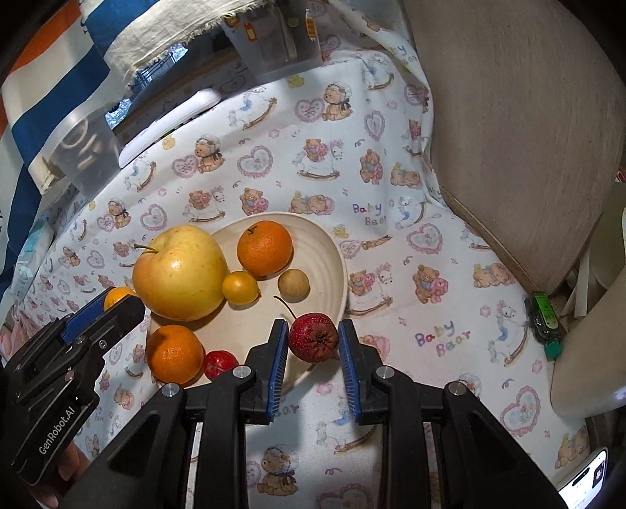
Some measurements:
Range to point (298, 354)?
~11.6 cm

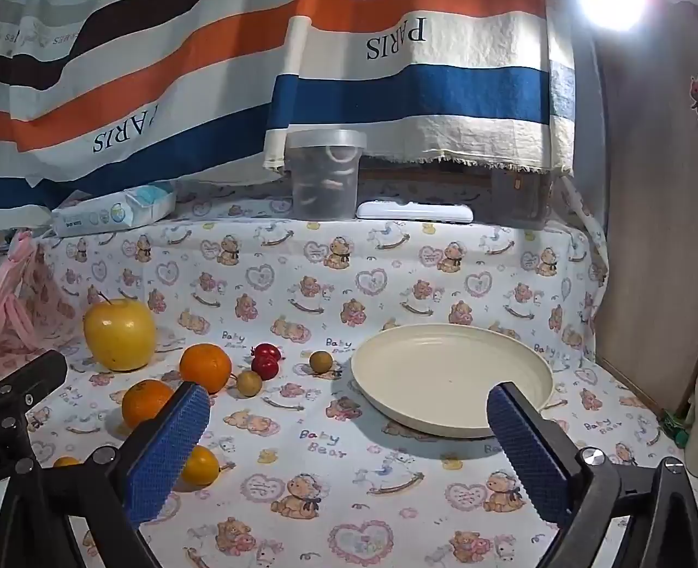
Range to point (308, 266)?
~38.7 cm

